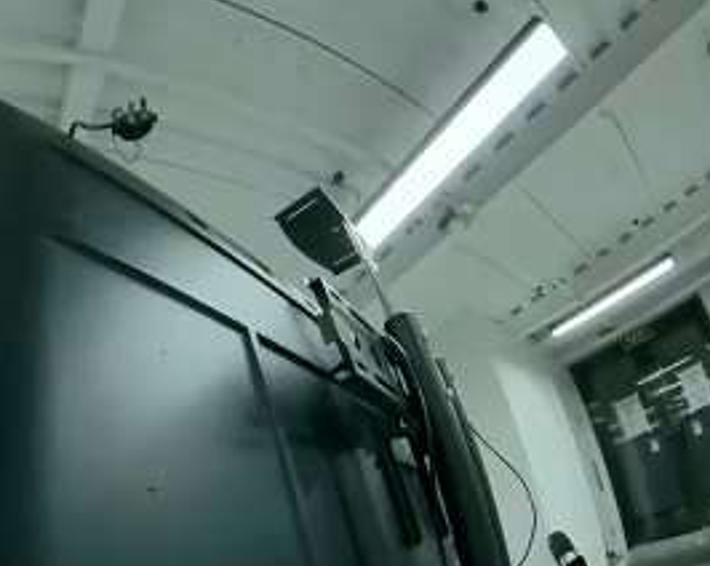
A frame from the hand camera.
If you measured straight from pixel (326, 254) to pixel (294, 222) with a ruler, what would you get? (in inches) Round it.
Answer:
Around 5 inches, point to point.
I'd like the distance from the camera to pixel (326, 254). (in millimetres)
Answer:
Looks like 1006 millimetres.
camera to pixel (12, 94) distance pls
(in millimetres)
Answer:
1250 millimetres from the camera.
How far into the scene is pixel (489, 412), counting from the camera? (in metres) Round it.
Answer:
Estimated at 3.53 metres.
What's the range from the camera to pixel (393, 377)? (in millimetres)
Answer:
The depth is 556 millimetres.
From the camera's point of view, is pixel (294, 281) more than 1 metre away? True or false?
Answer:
true
